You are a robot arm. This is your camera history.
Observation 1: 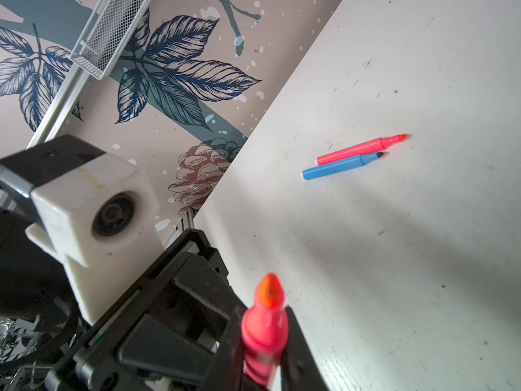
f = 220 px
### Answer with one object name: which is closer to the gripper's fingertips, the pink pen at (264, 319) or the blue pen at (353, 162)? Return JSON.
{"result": "pink pen"}

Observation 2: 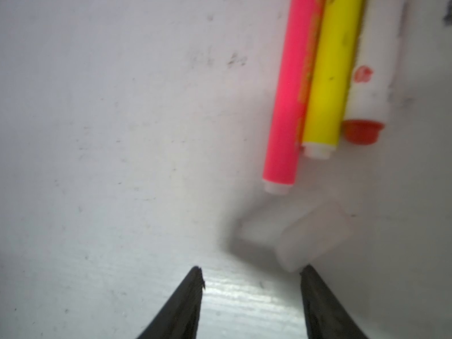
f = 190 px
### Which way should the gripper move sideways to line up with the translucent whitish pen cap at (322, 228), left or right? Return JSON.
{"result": "right"}

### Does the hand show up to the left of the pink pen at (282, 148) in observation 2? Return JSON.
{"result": true}

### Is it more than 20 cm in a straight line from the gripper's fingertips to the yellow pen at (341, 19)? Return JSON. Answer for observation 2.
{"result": false}

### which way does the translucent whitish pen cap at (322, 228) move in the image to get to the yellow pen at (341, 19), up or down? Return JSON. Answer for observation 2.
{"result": "up"}

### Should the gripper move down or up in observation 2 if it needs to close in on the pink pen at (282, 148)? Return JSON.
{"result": "up"}

